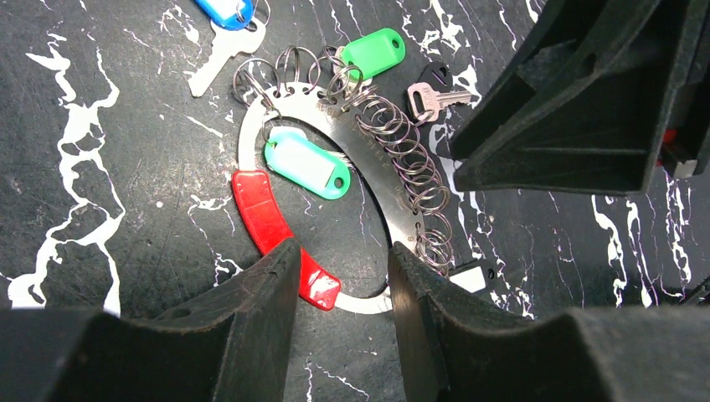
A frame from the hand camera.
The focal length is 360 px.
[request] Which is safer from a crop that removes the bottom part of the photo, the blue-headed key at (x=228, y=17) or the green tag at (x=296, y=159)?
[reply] The blue-headed key.
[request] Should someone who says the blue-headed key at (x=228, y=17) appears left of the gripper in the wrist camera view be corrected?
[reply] No.
